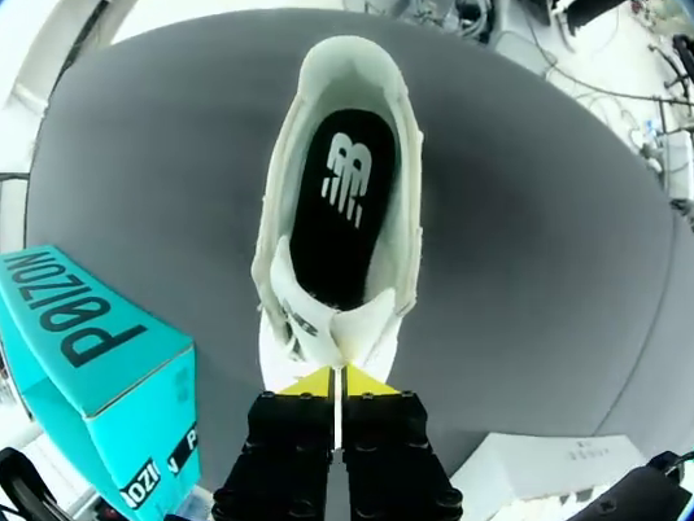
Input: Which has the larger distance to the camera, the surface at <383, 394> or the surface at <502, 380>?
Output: the surface at <502, 380>
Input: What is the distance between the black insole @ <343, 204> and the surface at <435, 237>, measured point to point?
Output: 8.4 centimetres
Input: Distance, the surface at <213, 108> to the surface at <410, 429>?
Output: 29.1 centimetres
